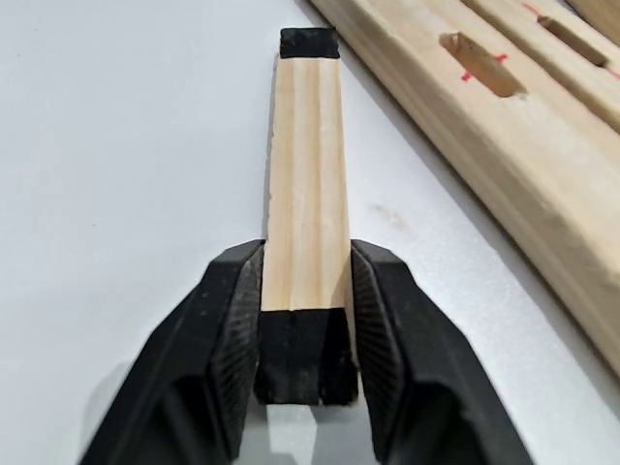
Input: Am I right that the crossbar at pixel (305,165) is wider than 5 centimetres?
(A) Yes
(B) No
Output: B
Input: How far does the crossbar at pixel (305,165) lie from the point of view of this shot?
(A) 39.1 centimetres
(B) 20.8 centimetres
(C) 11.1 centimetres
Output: C
